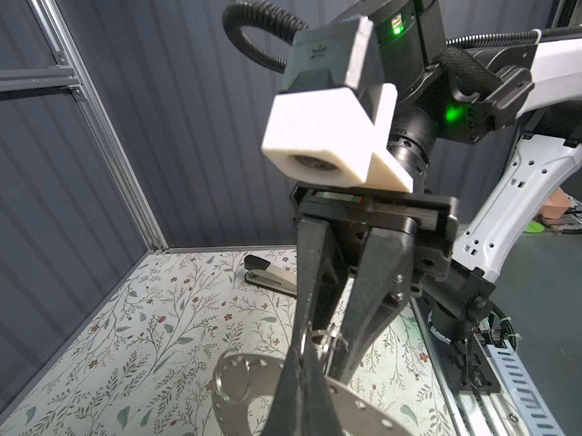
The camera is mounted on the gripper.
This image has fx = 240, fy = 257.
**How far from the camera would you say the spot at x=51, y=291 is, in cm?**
53 centimeters

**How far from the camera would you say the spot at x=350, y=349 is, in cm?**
12 centimeters

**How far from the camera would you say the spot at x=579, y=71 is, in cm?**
23 centimeters

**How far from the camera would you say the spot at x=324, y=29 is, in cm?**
8 centimeters

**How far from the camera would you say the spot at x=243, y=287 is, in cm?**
59 centimeters

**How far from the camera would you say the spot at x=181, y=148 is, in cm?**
66 centimeters

